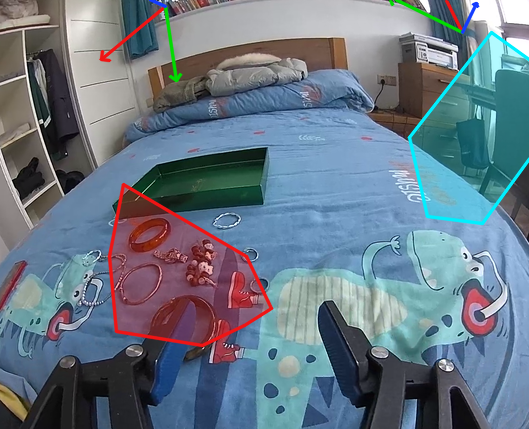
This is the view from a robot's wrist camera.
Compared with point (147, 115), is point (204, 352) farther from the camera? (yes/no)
no
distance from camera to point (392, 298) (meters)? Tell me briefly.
The depth of point (392, 298) is 0.213 m.
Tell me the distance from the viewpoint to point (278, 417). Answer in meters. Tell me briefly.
The camera sees point (278, 417) at a depth of 0.138 m.
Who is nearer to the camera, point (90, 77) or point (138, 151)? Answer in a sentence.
Of point (90, 77) and point (138, 151), the shallower in depth is point (138, 151).
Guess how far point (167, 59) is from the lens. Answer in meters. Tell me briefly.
The image puts point (167, 59) at a depth of 1.605 m.
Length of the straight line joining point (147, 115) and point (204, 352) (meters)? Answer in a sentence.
A string stretched from point (147, 115) to point (204, 352) would measure 1.607 m.
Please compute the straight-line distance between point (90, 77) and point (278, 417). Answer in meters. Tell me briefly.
The straight-line distance between point (90, 77) and point (278, 417) is 2.027 m.
